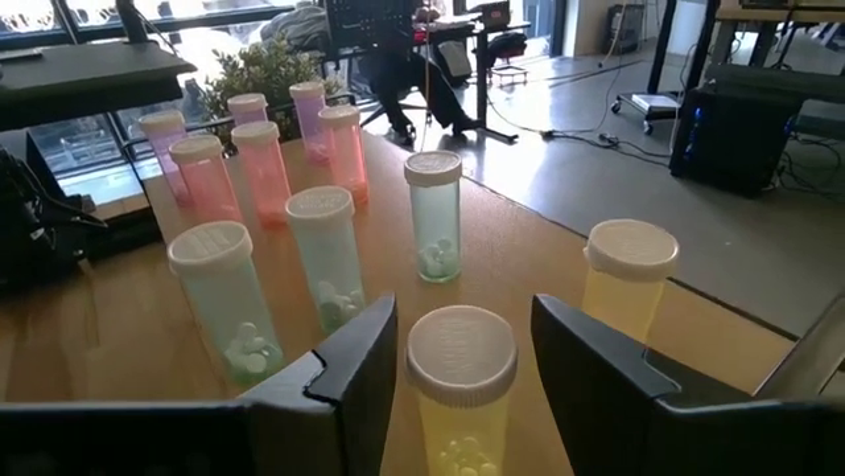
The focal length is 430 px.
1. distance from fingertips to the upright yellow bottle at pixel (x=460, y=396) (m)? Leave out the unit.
0.030
